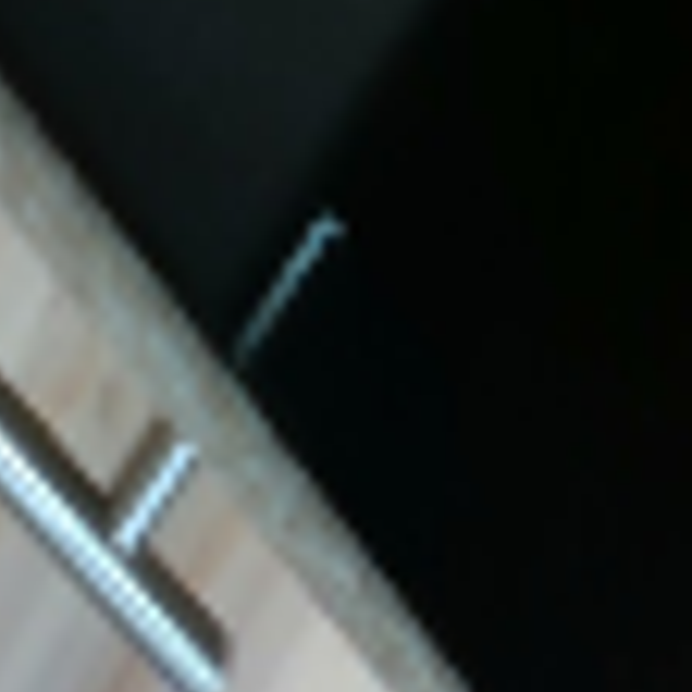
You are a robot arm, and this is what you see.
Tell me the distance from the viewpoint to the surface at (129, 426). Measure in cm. Approximately 64.2 centimeters.
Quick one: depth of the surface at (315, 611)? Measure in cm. 70.2 centimeters from the camera.
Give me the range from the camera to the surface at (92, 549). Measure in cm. Looks like 25.8 centimeters.
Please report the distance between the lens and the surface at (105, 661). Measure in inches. Depth: 26.0 inches.
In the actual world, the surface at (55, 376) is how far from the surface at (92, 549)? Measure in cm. Somewhere around 37.0 centimeters.
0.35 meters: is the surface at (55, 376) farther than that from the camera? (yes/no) Yes.
